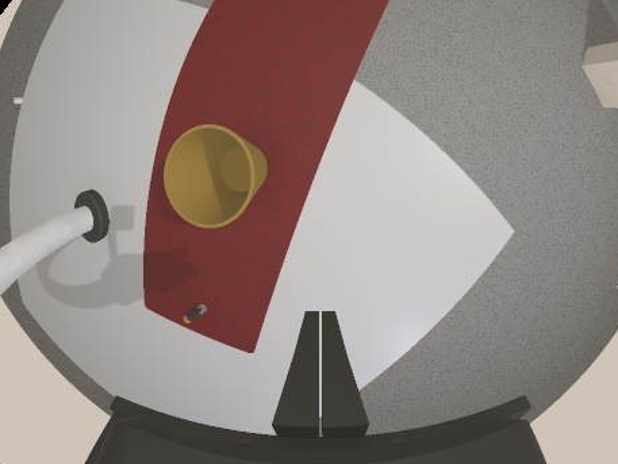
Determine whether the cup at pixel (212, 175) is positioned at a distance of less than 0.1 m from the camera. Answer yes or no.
no
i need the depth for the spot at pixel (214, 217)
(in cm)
Estimated at 22 cm.
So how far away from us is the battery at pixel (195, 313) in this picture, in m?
About 0.34 m.
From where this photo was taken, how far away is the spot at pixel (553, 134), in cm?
It's 76 cm away.
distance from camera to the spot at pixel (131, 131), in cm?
Estimated at 27 cm.
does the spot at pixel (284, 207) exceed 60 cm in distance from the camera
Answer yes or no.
no
